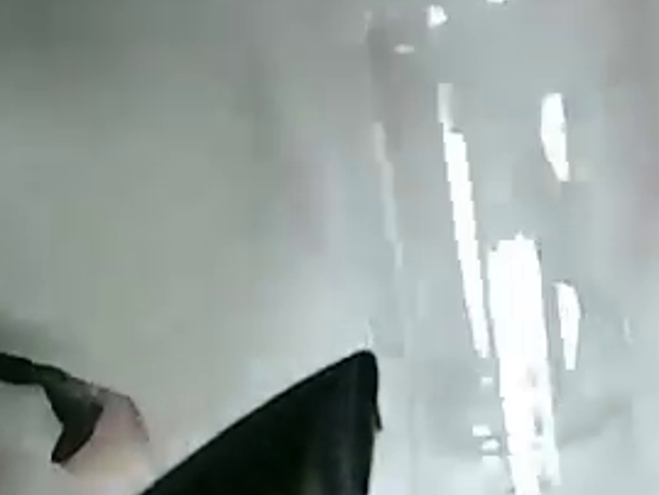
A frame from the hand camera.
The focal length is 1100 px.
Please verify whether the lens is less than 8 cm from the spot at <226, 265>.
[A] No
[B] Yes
A
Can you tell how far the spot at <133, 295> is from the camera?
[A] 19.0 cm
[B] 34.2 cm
A
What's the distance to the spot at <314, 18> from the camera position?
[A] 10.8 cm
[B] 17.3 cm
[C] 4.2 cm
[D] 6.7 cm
B
